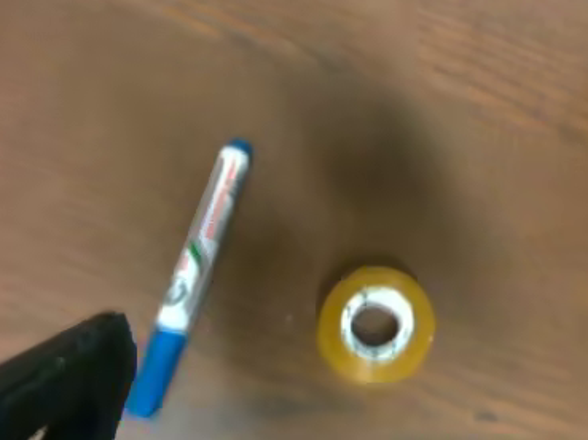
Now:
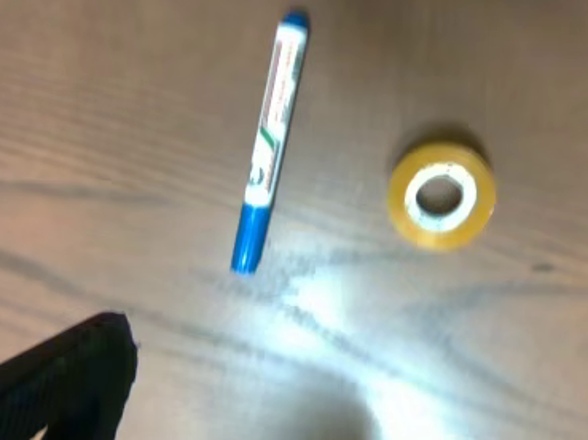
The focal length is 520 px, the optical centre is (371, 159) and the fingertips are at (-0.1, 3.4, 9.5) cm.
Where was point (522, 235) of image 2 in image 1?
[463, 376]
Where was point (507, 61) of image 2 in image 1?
[434, 202]
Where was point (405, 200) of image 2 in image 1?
[340, 325]
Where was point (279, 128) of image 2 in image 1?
[210, 244]
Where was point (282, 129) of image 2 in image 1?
[213, 247]
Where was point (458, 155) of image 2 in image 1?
[395, 279]
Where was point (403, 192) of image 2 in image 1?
[338, 317]
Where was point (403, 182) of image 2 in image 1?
[338, 307]
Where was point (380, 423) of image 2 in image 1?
out of view
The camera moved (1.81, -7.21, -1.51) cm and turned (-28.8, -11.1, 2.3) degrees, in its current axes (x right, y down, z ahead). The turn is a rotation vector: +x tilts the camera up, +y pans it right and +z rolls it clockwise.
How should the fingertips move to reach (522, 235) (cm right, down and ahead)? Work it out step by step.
Match in image 1: (463, 376)
Lens distortion: small
With the camera's turn undone = (463, 376) rotated by (28.8, 11.1, -2.3) degrees = (566, 100)
Shift in y = 100 - 235 = -135 px
Pixels from centre = 100 - 159 = -59 px
Depth = (focal length * move down - pixels from centre * move ahead) / shift = (520 * (-7.21) - (-59) * (-1.51)) / (-135) = (-3749.2 - 89.09) / (-135) = -3838.29 / (-135) = 28.4 cm
Right of the camera = (x - centre x) * depth / focal length = (522 - 371) * 28.4 / 520 = 8.2 cm
Down from the camera = (y - centre y) * depth / focal length = (235 - 159) * 28.4 / 520 = 4.2 cm
Offset = (right, down, depth) - fingertips = (8.2, 4.2, 28.4) - (-0.1, 3.4, 9.5) = (8.3, 0.8, 18.9) cm
If I closed now, would that point be between the fingertips? no
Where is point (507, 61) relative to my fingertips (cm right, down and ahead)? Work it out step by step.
Match in image 1: (434, 202)
Lens distortion: small
With the camera's turn undone = (434, 202) rotated by (28.8, 11.1, -2.3) degrees = (550, -84)
Shift in y = -84 - 61 = -145 px
Pixels from centre = -84 - 159 = -243 px
Depth = (focal length * move down - pixels from centre * move ahead) / shift = (520 * (-7.21) - (-243) * (-1.51)) / (-145) = (-3749.2 - 366.93) / (-145) = -4116.13 / (-145) = 28.4 cm
Right of the camera = (x - centre x) * depth / focal length = (507 - 371) * 28.4 / 520 = 7.4 cm
Down from the camera = (y - centre y) * depth / focal length = (61 - 159) * 28.4 / 520 = -5.4 cm
Offset = (right, down, depth) - fingertips = (7.4, -5.4, 28.4) - (-0.1, 3.4, 9.5) = (7.5, -8.8, 18.9) cm
If I closed now, would that point be between the fingertips? no
